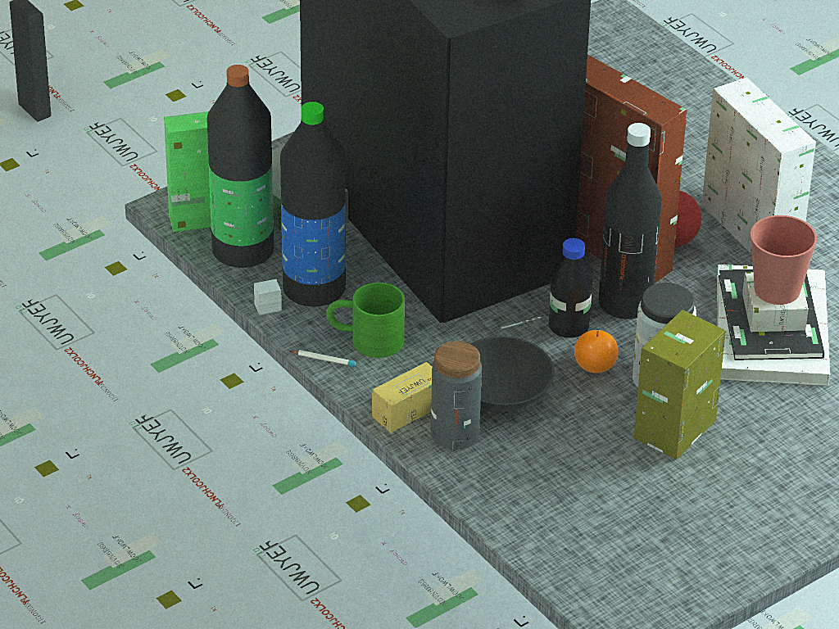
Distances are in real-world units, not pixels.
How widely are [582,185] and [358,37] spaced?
0.389 metres

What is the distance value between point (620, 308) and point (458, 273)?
23.5cm

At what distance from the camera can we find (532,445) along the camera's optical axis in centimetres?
398.3

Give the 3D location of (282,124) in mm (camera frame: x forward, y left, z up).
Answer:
(5817, 265, 368)

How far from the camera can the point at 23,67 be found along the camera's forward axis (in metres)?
5.756

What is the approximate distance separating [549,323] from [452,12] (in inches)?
19.73

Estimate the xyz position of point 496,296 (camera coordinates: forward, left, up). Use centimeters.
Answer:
(419.2, -10.7, 2.4)

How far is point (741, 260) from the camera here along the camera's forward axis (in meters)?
4.281

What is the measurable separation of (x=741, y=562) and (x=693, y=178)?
78.5 cm

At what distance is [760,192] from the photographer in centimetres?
421.0

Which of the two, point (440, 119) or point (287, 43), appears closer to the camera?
point (440, 119)

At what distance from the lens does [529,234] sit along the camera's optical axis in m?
4.152

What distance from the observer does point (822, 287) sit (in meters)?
4.205

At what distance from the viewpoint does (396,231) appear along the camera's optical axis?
4196 mm

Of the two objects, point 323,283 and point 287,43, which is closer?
point 323,283

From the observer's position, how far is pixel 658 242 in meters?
4.189

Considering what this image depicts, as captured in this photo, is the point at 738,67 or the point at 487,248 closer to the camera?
the point at 487,248
